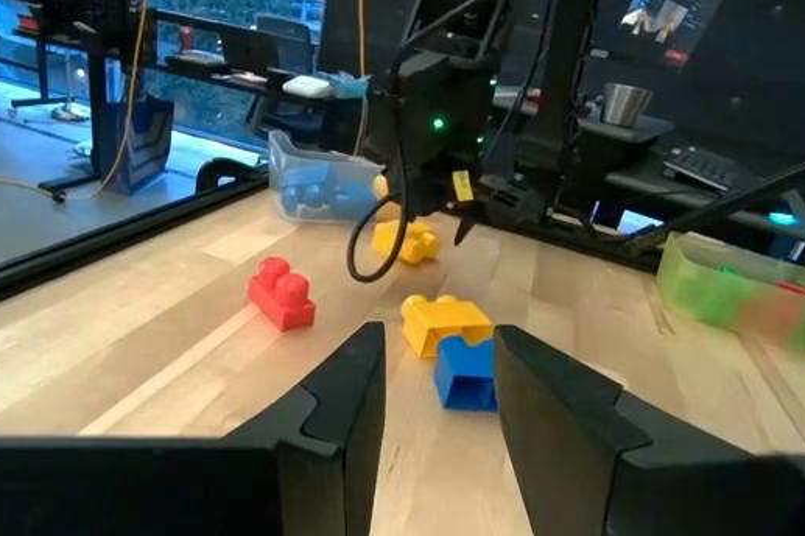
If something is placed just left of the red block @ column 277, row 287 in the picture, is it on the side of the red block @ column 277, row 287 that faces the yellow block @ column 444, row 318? No.
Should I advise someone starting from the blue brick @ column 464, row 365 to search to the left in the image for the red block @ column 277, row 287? Yes.
